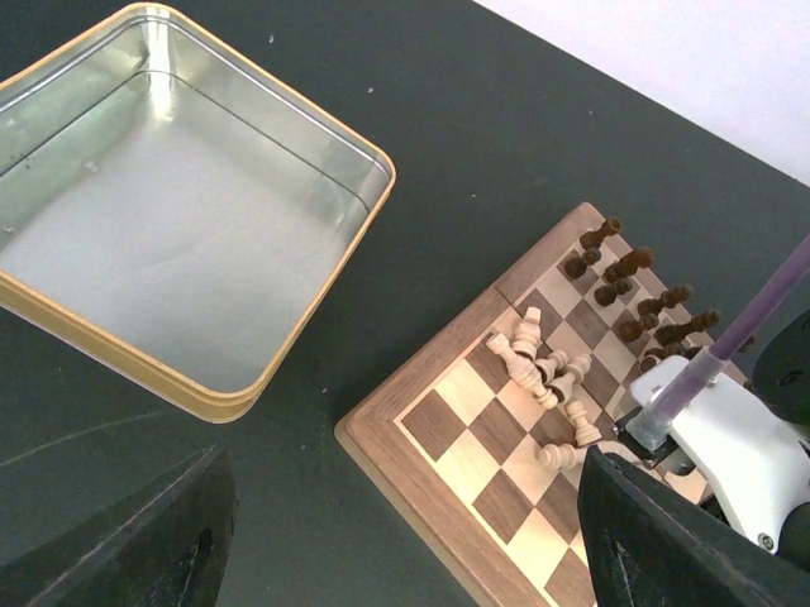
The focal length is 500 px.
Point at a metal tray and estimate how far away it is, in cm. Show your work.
Pixel: (186, 205)
Opposite edges: (64, 339), (246, 59)
Apparent size = sqrt((246 - 64)^2 + (339 - 59)^2) = 334 px
Real size: about 19.2 cm
Distance from the camera = focal length * real size / apparent size = 500 * 19.2 / 334 = 28.7 cm
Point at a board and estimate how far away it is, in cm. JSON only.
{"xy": [448, 436], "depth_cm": 28.8}
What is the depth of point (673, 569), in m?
0.063
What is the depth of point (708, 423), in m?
0.196
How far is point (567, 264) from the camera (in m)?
0.374
